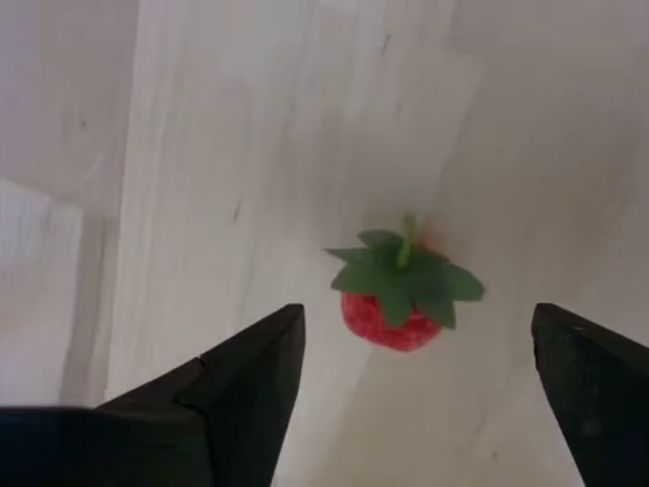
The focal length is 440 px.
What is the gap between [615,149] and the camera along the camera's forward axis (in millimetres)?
109

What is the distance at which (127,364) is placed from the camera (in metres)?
0.18

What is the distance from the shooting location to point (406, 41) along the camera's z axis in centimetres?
11.1

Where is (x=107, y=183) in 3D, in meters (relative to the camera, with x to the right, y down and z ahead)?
(-0.069, -0.019, 0.148)

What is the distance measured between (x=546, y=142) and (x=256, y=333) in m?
0.09

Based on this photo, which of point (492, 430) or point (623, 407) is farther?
point (492, 430)

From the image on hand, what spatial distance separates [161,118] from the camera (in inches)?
5.30

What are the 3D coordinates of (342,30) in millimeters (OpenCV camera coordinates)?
(5, -55, 114)

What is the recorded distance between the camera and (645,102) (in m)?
0.10

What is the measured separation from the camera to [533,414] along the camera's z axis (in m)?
0.15

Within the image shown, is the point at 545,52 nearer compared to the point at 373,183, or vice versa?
the point at 545,52

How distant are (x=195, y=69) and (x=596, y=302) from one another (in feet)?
0.45

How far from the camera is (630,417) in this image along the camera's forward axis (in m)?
0.07

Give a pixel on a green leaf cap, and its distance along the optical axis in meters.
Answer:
(395,314), 0.119 meters

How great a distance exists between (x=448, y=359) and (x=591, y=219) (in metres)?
0.06

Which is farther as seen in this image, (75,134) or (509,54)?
(75,134)

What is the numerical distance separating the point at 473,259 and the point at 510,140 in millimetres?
36

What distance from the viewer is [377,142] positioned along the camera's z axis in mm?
123
